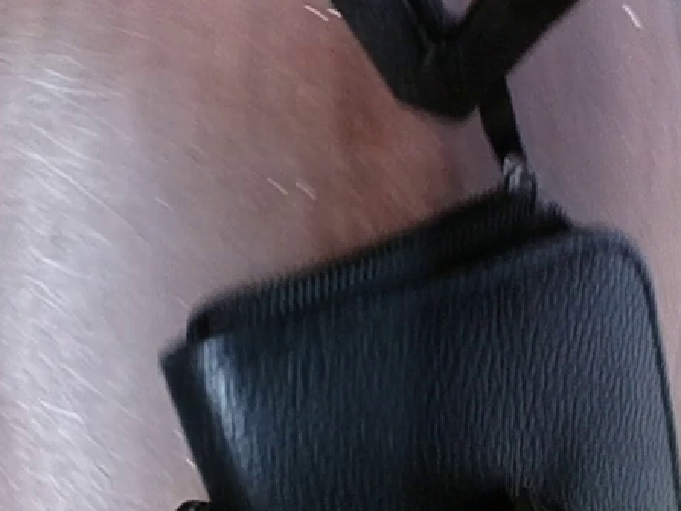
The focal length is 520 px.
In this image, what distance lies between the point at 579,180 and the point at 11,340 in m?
0.146

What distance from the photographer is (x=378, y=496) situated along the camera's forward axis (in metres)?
0.088

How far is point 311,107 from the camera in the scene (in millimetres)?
117

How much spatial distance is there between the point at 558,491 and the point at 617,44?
13.2cm

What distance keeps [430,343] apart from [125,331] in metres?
0.064

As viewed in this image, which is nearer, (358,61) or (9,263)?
(9,263)

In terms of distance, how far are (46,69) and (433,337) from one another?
109mm

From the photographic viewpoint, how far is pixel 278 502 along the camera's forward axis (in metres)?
0.085

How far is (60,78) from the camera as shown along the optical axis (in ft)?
0.351

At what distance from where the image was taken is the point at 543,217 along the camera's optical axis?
11.2cm

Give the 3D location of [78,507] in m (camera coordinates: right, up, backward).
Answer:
(-0.059, -0.055, -0.096)

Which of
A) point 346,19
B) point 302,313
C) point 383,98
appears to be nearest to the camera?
point 346,19

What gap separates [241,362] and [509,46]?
69 millimetres

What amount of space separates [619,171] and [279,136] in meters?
0.095

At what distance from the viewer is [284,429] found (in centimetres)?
8.9

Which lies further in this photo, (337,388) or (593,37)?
(593,37)

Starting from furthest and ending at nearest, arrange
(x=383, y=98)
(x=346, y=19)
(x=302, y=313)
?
1. (x=383, y=98)
2. (x=302, y=313)
3. (x=346, y=19)

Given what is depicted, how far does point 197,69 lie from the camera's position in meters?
0.113

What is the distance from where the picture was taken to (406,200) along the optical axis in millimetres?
118

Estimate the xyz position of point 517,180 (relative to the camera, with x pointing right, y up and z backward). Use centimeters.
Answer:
(4.2, 1.8, -11.8)

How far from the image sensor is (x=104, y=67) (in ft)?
0.359

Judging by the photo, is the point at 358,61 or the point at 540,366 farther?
the point at 358,61

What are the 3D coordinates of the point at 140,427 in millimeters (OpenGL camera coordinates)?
(-43, -37, -101)
